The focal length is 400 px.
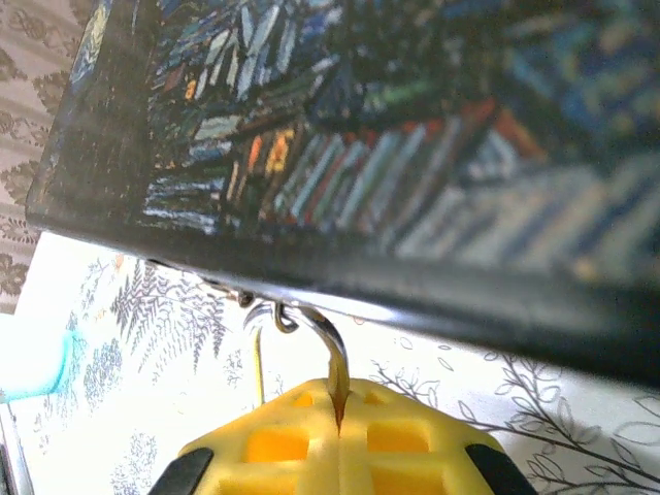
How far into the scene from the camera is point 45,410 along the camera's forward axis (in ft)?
1.128

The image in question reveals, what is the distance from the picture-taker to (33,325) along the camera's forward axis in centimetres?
32.5

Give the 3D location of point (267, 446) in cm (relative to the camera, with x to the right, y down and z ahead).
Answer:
(-1.2, 3.6, 7.2)

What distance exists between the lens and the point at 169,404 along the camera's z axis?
20.8 cm

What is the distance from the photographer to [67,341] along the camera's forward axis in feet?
1.102

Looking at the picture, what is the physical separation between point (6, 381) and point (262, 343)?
255mm

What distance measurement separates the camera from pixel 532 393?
0.097 metres

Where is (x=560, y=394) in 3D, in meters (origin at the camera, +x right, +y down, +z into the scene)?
(0.053, 0.034, 0.093)

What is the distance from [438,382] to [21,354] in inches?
13.00

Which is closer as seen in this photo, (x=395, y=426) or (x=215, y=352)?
(x=395, y=426)

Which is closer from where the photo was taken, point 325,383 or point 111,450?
point 325,383

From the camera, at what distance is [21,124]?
0.569m

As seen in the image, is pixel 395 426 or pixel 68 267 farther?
pixel 68 267

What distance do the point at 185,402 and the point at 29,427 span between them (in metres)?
0.278

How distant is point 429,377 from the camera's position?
0.116 metres

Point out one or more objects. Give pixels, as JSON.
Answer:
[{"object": "curved shackle", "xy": [328, 345]}]

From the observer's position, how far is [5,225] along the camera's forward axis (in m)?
0.573
